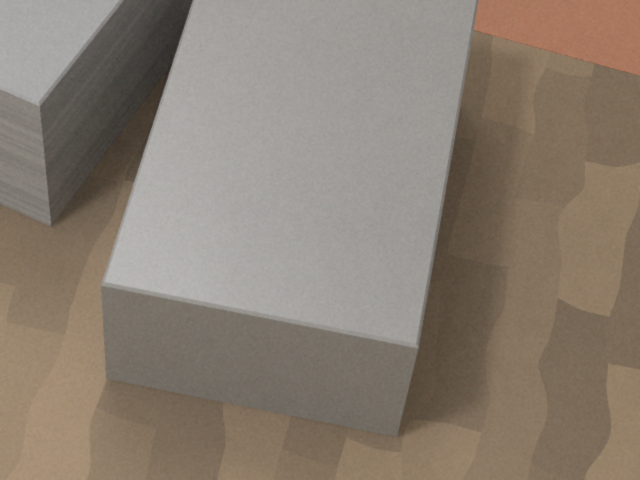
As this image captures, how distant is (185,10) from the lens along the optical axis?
20.72 inches

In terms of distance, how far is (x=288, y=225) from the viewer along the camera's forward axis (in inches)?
17.29

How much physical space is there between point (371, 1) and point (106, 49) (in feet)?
0.27

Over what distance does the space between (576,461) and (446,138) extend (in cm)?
10.0

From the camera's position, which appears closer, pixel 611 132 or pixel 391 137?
pixel 391 137

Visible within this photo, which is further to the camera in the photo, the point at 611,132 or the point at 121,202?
the point at 611,132

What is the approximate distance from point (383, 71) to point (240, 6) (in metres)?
0.05

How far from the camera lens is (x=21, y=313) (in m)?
0.47

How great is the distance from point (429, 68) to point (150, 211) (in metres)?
0.10

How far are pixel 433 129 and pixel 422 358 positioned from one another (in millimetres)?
68

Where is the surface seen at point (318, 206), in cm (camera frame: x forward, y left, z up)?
(44.4, 0.0, 0.9)

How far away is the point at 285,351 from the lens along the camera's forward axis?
43.3 cm

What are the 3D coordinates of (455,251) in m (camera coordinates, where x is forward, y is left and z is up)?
(0.500, -0.042, -0.004)

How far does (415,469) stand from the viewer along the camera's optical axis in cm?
45.4

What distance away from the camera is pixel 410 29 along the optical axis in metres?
0.49

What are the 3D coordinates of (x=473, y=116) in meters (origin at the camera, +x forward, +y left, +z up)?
(0.533, -0.051, 0.041)

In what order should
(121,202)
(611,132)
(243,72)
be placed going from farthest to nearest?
1. (611,132)
2. (121,202)
3. (243,72)

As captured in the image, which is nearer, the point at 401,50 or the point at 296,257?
the point at 296,257

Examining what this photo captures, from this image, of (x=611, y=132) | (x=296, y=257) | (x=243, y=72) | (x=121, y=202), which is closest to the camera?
(x=296, y=257)

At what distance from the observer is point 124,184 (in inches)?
19.89

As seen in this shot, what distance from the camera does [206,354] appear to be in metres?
0.44

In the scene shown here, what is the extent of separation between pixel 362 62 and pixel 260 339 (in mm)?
96

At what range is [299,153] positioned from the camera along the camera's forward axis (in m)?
0.45
